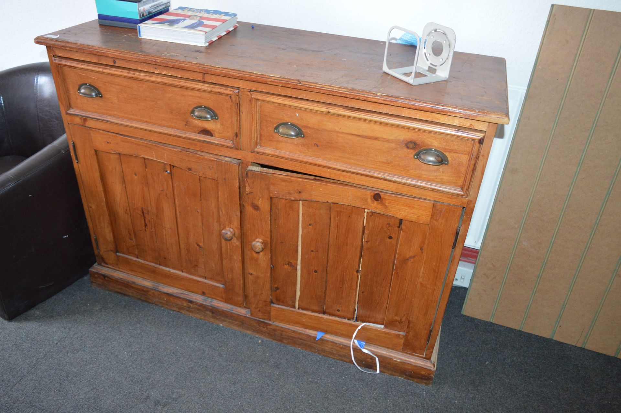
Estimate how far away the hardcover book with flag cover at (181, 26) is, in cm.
141.2
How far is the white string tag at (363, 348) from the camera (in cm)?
156.5
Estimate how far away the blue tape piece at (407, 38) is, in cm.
149.7
